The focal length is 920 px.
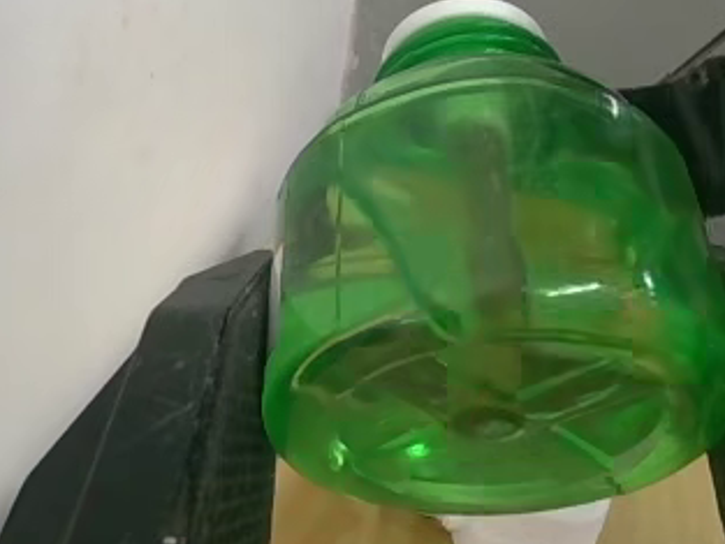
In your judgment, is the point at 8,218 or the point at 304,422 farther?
the point at 8,218

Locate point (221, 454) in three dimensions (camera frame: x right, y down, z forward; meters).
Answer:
(-0.010, 0.013, 0.069)

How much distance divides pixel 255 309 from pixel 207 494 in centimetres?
2.3

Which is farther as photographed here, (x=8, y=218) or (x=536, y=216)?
(x=8, y=218)

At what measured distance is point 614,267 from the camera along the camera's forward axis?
72mm

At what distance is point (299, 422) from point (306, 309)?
0.011m

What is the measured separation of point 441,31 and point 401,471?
4.8cm

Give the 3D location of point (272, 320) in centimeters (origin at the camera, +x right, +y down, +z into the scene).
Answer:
(-0.8, 0.4, 8.2)

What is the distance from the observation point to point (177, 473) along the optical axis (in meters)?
0.064

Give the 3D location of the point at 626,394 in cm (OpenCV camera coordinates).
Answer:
(2.2, 1.0, 7.6)

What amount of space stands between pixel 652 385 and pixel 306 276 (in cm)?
3.0

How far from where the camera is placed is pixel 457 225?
7.4 centimetres

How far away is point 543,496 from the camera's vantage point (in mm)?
91

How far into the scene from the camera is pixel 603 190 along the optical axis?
76 millimetres

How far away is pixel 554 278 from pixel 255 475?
0.102ft

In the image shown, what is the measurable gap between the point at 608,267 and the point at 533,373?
11mm

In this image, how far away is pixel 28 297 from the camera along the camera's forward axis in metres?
0.317

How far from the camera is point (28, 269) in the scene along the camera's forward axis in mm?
312

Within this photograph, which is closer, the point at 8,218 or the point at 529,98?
the point at 529,98

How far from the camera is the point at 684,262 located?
0.075 meters

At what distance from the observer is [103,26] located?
0.318 m
